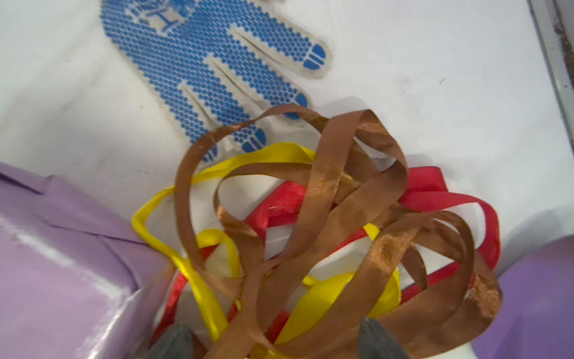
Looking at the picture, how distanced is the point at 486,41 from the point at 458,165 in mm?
93

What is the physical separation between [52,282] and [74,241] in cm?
2.0

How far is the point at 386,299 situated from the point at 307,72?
159 millimetres

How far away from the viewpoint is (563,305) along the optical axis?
0.617 feet

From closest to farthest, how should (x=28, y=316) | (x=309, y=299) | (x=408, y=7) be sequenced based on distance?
(x=28, y=316) → (x=309, y=299) → (x=408, y=7)

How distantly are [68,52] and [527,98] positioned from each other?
362 mm

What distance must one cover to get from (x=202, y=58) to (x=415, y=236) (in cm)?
19.2

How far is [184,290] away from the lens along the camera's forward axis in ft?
0.64

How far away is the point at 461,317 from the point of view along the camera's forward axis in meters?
0.17

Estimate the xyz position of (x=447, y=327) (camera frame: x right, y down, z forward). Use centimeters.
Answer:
(9.7, 8.4, 16.9)

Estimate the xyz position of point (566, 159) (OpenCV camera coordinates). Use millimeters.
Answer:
(205, -14, 211)

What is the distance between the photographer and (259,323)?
0.16 m

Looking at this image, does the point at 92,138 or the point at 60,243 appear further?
the point at 92,138

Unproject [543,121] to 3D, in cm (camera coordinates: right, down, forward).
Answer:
(19.1, -4.0, 21.3)

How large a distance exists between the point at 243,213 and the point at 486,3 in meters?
0.24

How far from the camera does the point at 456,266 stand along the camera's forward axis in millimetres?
198

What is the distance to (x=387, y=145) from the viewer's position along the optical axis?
0.658 feet

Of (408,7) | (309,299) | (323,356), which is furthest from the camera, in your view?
(408,7)

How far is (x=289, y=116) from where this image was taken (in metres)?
0.21

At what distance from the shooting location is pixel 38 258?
121 millimetres

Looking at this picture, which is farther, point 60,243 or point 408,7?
point 408,7

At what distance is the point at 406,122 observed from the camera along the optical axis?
0.21m
